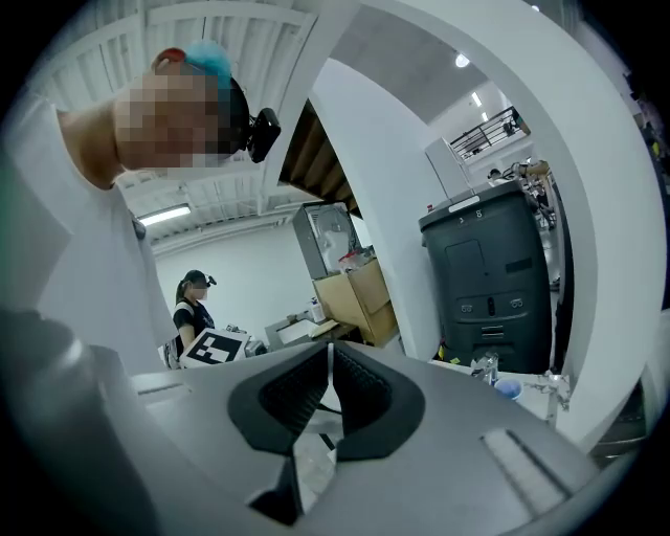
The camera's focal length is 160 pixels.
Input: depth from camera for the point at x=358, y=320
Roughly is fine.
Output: 915 mm
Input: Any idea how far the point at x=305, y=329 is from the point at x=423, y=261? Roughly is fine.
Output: 989 mm
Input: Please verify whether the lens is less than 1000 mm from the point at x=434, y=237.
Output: Yes
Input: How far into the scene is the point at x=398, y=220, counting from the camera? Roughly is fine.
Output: 915 mm
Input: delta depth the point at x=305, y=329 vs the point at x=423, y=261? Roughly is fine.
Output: 194 mm
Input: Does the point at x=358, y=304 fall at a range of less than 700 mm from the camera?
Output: No
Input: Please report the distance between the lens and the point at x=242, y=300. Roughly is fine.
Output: 2908 mm
